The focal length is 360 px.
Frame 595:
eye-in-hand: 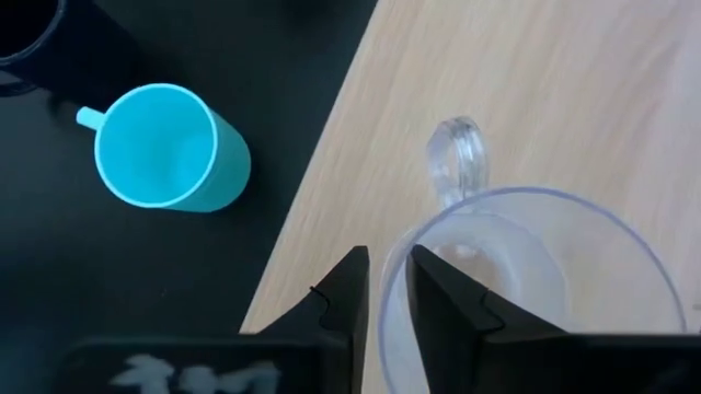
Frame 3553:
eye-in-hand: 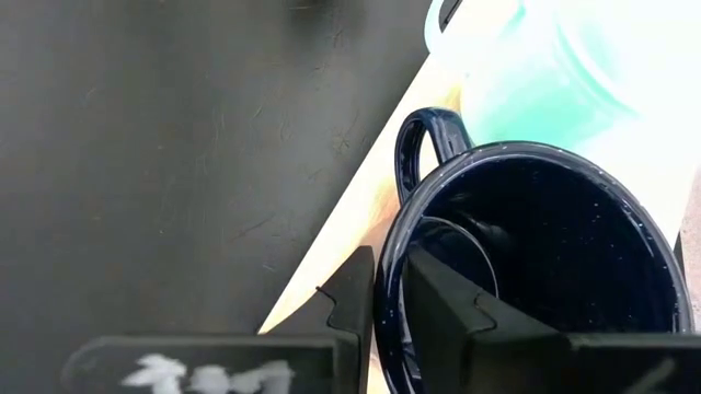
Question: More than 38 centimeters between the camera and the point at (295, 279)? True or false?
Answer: false

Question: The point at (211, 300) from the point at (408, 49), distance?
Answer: 32.7 centimeters

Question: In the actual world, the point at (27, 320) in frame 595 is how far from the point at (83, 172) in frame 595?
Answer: 14.2 centimeters

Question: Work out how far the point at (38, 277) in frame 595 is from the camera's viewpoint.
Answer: 32.2 centimeters

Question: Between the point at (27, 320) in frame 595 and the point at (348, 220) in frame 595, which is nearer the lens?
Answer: the point at (348, 220) in frame 595

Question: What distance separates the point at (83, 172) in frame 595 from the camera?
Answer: 33.2 centimeters

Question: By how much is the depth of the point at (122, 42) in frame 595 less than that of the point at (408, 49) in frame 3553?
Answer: 6.5 centimeters

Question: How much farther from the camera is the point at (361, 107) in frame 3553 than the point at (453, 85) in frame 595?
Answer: 18.1 centimeters

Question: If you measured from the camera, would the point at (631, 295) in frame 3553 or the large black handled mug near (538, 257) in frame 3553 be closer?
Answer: the point at (631, 295) in frame 3553

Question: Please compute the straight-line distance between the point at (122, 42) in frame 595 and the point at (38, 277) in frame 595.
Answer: 23.1 centimeters

